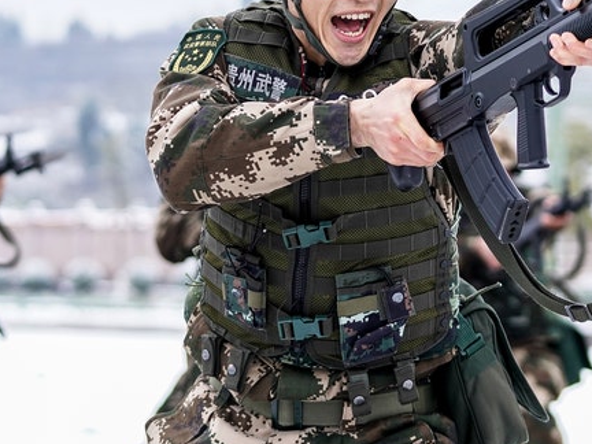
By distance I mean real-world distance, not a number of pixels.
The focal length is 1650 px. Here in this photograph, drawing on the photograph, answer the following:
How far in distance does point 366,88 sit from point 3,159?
161 inches

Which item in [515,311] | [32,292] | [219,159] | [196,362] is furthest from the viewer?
[32,292]

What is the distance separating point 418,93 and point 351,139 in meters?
0.13

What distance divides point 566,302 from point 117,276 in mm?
39330

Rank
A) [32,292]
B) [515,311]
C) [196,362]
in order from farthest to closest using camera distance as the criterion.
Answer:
[32,292]
[515,311]
[196,362]

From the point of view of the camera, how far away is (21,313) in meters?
27.7

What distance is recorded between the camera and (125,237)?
47.4 m

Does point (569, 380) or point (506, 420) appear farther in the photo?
point (569, 380)

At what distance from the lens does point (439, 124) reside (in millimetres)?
2609

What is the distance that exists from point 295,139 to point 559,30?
1.45 ft

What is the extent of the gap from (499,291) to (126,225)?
40863 millimetres

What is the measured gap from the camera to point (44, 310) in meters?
28.6

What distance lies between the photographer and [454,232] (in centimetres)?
317

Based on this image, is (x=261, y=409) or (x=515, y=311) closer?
(x=261, y=409)

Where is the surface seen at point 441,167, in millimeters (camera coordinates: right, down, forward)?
(265, -98, 2997)

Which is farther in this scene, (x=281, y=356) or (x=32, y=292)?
(x=32, y=292)

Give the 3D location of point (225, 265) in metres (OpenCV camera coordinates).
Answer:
(-0.13, 0.08, 3.01)

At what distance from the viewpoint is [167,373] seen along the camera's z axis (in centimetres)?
1629

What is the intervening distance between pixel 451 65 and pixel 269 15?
39cm

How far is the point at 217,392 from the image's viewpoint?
10.1ft

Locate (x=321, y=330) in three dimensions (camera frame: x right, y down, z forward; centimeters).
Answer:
(5, 19, 294)

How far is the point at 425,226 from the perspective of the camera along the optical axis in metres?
2.99

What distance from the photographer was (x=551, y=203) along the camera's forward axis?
7.66 meters
